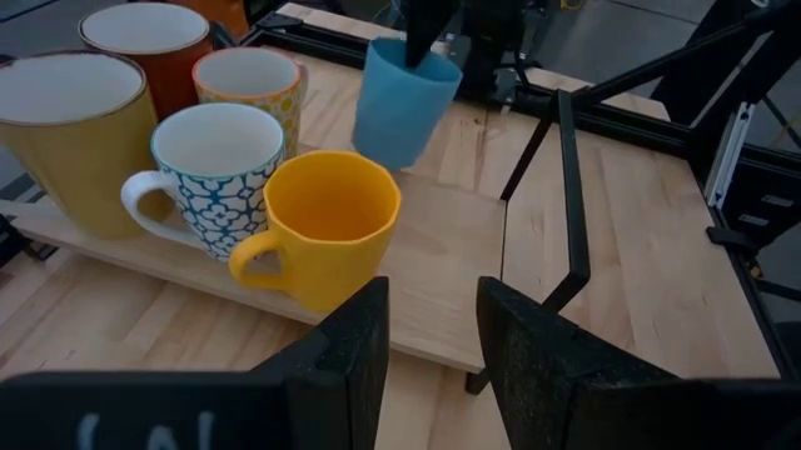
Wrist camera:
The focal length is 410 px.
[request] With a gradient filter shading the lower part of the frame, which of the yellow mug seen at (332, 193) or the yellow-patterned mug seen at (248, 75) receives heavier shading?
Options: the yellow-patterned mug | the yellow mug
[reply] the yellow mug
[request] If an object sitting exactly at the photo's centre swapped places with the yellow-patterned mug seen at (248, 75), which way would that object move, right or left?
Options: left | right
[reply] left
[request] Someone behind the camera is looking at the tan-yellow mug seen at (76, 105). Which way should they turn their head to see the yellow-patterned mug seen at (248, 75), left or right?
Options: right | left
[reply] right
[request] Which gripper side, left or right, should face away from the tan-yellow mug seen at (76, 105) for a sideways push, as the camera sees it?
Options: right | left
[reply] right
